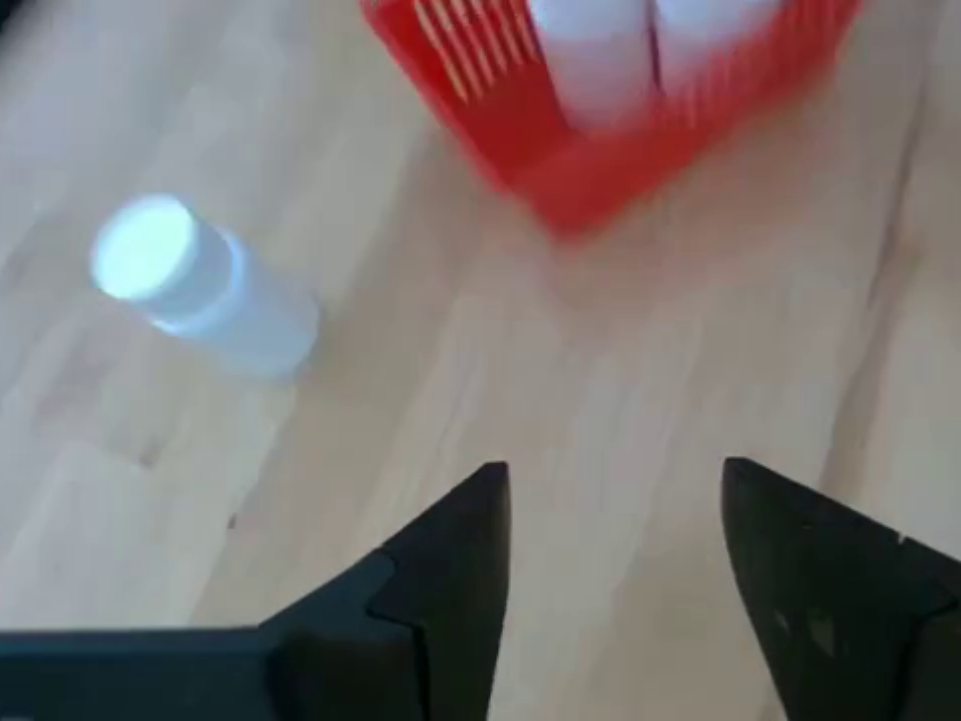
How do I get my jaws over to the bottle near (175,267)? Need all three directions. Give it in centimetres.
12.3 centimeters left; 1.8 centimeters up; 9.3 centimeters forward.
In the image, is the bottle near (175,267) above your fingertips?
Yes.
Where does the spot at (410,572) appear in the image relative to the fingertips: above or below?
Below.
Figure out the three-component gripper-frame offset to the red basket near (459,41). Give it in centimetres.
4.8 centimeters left; 8.9 centimeters up; 18.7 centimeters forward.
